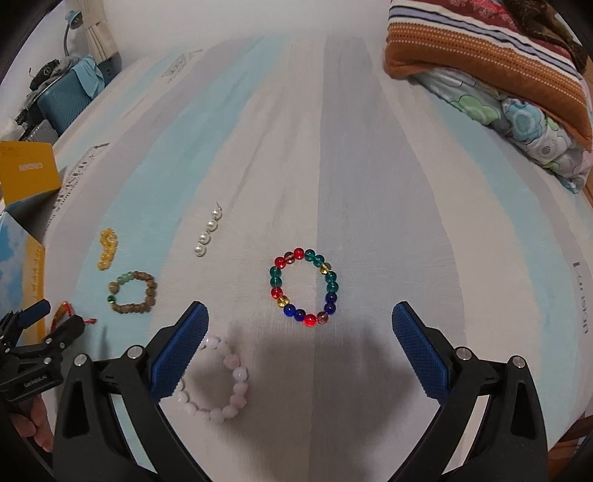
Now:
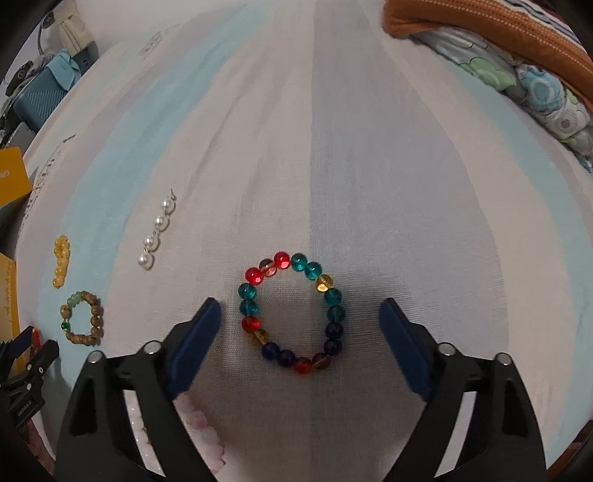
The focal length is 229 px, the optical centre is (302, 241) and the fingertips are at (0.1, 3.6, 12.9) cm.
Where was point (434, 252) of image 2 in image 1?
[402, 254]
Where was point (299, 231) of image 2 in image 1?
[310, 236]
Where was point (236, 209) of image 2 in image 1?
[269, 220]
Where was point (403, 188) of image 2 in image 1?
[382, 210]
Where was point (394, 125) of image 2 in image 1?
[381, 163]
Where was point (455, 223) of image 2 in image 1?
[420, 235]
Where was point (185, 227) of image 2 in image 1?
[231, 229]
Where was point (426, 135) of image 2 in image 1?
[406, 170]
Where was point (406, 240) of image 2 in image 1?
[381, 245]
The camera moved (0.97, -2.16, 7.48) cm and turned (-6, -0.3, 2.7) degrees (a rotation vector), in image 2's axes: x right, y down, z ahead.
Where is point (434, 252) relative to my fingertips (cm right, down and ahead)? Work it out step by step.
Match in image 1: (402, 254)
Lens distortion: too large to triangulate
Depth by eye ≈ 13.5 cm
Right of the camera ≈ 8.8 cm
Down from the camera ≈ 0.7 cm
From the fingertips = (right, down, depth) − fingertips = (8.8, 0.7, 13.5) − (0.1, 3.6, 12.9) = (8.7, -2.9, 0.6) cm
If I closed now, would that point be between the fingertips? no
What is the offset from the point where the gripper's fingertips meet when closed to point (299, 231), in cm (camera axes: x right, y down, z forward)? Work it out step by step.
Match in image 1: (310, 236)
Lens distortion: small
Without the rotation = (310, 236) rotated by (6, 0.3, -2.7) degrees = (310, 211)
Shift in y = 211 − 231 = -20 px
Pixels from centre = 211 − 241 = -30 px
Depth = (focal length × move down − pixels from centre × move ahead) ÷ shift = (229 × (-2.16) − (-30) × 7.48) ÷ (-20) = (-494.64 − (-224.4)) ÷ (-20) = -270.24 ÷ (-20) = 13.5 cm
Right of the camera = (x − centre x) × depth ÷ focal length = (299 − 302) × 13.5 ÷ 229 = -0.2 cm
Down from the camera = (y − centre y) × depth ÷ focal length = (231 − 241) × 13.5 ÷ 229 = -0.6 cm
From the fingertips = (right, down, depth) − fingertips = (-0.2, -0.6, 13.5) − (0.1, 3.6, 12.9) = (-0.3, -4.2, 0.6) cm
If I closed now, would that point be between the fingertips? no
